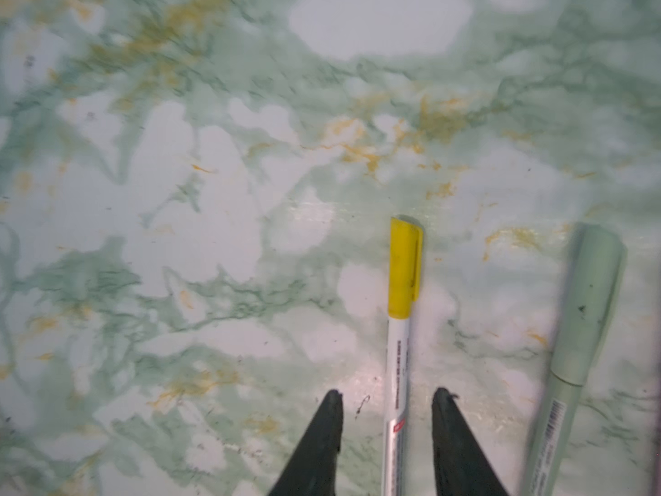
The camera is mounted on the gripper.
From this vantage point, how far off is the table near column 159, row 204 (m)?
Looks like 0.192 m.
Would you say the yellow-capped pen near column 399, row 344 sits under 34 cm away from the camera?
yes
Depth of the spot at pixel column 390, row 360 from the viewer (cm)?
Somewhere near 14.7 cm.
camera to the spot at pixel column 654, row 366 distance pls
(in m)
Approximately 0.104 m.
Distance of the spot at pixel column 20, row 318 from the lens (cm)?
Roughly 25.4 cm.
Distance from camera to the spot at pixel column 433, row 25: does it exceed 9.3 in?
no
